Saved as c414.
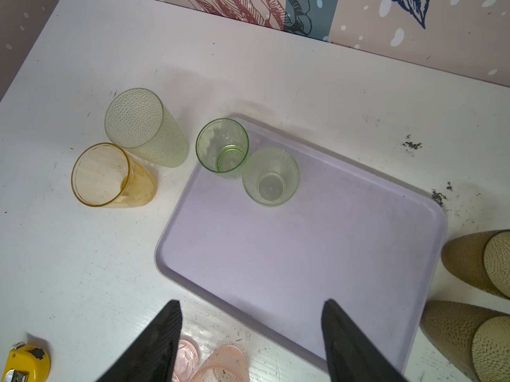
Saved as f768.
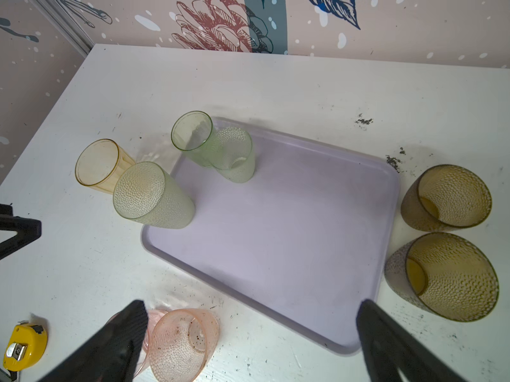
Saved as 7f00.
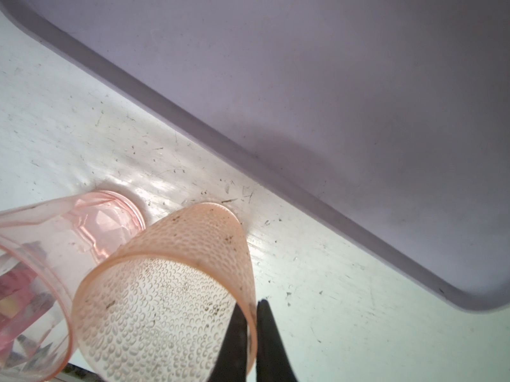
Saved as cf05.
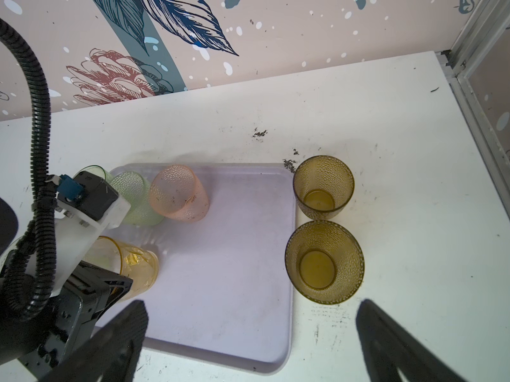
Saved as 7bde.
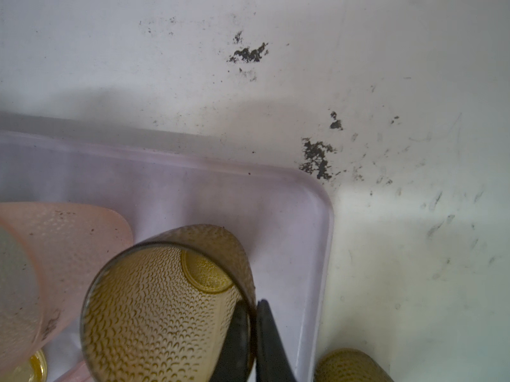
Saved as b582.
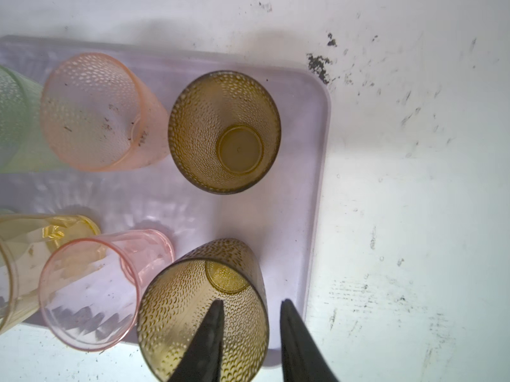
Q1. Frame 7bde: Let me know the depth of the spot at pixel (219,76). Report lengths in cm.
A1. I'd say 15.9 cm.

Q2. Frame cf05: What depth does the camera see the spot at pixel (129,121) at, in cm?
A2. Approximately 49.9 cm.

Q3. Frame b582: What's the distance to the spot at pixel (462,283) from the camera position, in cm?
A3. Roughly 21.0 cm from the viewpoint.

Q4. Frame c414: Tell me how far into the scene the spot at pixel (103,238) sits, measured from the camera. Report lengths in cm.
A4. Close to 36.2 cm.

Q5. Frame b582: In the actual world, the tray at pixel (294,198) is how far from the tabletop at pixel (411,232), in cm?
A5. Close to 11.6 cm.

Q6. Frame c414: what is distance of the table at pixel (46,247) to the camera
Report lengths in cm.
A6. It's roughly 36.7 cm from the lens.

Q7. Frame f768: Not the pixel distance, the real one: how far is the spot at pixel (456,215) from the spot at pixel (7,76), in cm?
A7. I get 96.9 cm.

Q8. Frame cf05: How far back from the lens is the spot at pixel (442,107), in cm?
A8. 36.0 cm.

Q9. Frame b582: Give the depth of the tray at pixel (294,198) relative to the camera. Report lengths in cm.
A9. Maybe 21.2 cm.

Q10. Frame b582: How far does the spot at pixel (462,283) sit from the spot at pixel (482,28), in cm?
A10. ~22.5 cm

